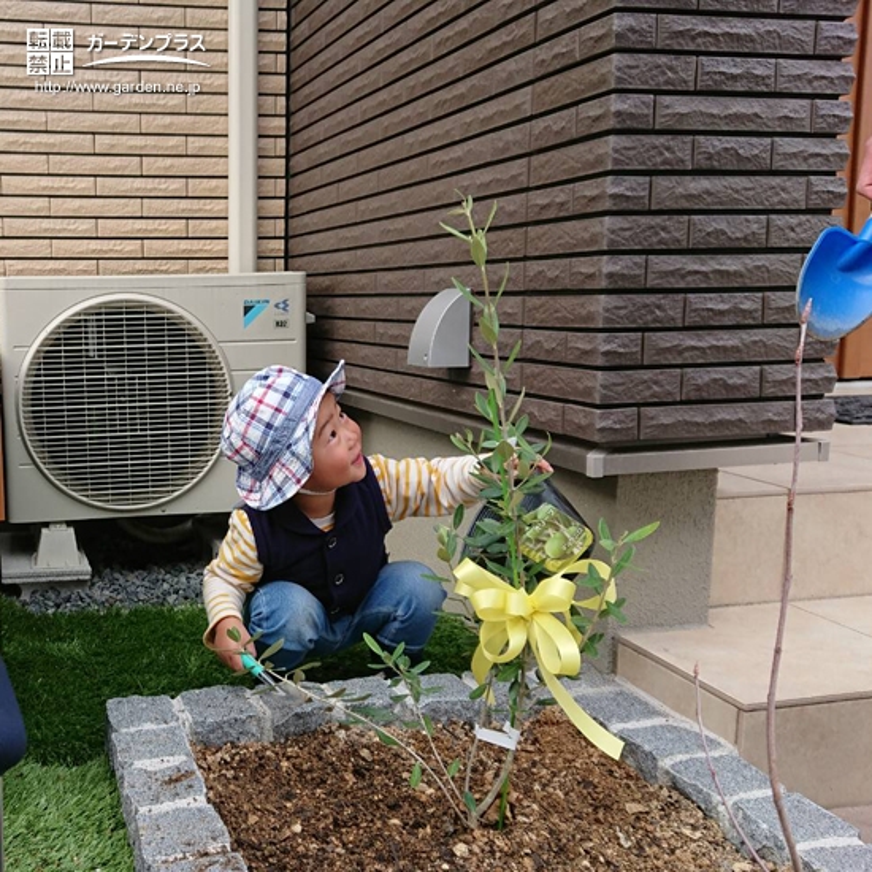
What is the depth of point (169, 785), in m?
1.920
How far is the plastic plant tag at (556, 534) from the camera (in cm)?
173.3
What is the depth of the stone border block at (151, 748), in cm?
207.2
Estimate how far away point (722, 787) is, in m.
1.956
